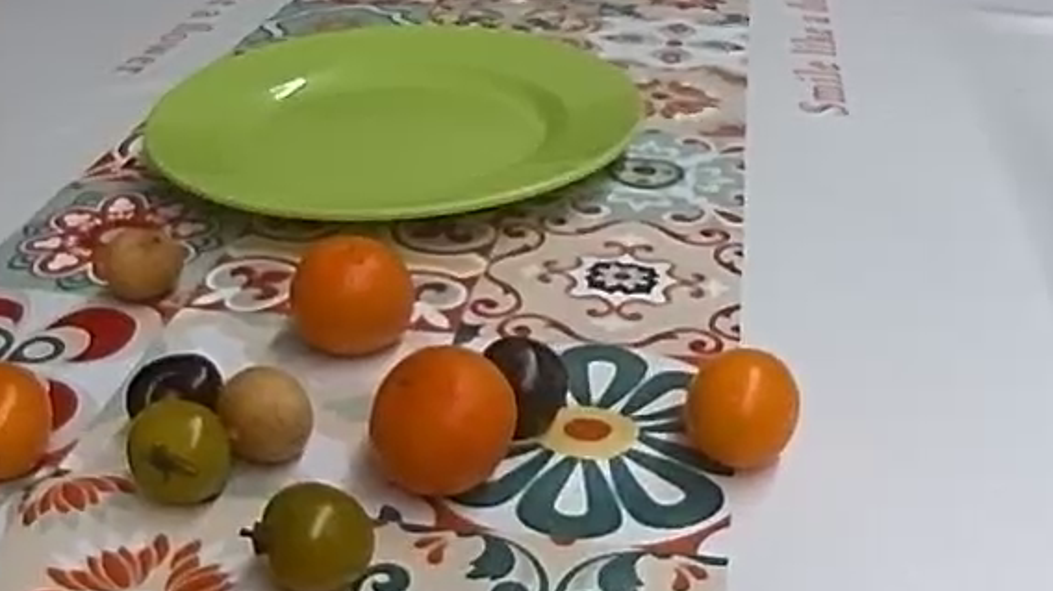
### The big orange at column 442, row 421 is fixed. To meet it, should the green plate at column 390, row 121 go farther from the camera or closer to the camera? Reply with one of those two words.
Closer.

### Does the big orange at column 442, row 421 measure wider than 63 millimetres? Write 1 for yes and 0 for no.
0

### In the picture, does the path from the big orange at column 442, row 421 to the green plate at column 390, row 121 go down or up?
Up.

